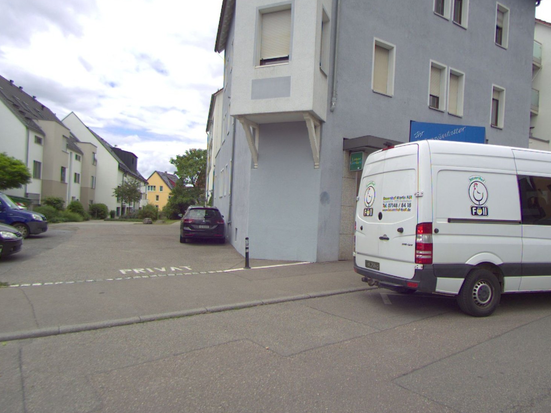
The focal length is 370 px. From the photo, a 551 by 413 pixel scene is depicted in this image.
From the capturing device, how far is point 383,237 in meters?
6.11

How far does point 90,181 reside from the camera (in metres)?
46.8

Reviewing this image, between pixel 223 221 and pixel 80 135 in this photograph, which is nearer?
pixel 223 221

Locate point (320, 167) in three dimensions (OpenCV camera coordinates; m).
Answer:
(1.24, -1.03, 10.38)

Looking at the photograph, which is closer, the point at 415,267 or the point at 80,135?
the point at 415,267

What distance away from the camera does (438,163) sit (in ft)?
18.4

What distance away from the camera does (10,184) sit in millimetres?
24121

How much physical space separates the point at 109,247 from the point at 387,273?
365 inches

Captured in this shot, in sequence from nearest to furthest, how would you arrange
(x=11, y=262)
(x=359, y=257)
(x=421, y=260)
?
(x=421, y=260) → (x=359, y=257) → (x=11, y=262)

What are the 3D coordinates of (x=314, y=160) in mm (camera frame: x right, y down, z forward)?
(1069, -1239, 10452)

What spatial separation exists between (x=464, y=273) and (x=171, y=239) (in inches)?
461

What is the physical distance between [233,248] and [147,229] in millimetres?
7089

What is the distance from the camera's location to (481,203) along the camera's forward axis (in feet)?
18.8

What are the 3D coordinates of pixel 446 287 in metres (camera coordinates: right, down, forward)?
(2.50, 1.14, 5.49)

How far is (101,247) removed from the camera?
1181 centimetres

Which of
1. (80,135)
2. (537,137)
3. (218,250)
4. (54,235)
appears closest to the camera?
(218,250)

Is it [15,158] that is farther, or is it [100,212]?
[100,212]

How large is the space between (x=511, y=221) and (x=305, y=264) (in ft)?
16.4

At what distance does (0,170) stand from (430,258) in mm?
26658

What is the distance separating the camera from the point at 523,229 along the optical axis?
6.00m

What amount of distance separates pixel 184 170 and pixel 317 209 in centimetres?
4392

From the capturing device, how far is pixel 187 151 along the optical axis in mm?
55730

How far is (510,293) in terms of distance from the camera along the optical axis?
23.7ft
